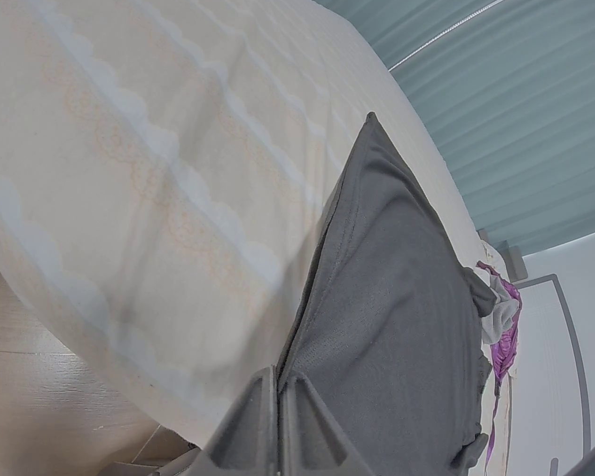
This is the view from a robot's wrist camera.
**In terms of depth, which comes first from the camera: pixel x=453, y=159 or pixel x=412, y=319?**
pixel x=412, y=319

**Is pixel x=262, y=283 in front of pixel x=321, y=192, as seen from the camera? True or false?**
true

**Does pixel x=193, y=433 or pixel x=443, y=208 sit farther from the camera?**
pixel x=443, y=208

